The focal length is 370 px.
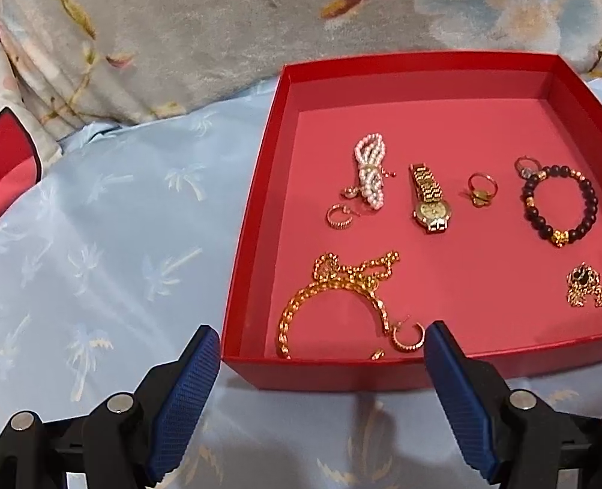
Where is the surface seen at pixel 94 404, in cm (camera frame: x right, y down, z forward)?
(-12.1, 9.4, 17.7)

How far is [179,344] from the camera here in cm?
20.0

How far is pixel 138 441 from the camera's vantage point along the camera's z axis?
6.6 cm

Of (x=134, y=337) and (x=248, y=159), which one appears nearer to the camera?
(x=134, y=337)

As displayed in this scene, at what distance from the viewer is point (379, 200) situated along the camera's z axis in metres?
0.231

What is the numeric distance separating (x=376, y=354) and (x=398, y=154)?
150mm

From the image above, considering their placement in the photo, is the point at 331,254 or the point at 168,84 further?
the point at 168,84

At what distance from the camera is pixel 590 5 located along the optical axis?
23.1 centimetres

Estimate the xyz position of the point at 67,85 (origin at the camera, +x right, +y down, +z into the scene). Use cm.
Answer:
(-30.9, -20.2, 37.9)

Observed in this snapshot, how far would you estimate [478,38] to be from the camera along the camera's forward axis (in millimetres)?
305

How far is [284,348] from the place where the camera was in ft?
0.612

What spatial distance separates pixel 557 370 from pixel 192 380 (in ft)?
0.545

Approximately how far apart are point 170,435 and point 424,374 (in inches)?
4.08

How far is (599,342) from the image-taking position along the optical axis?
0.113m

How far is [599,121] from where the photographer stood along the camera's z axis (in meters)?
0.189

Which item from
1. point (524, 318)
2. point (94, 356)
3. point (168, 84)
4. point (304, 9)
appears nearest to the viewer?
point (524, 318)

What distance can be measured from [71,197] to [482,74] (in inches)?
15.19
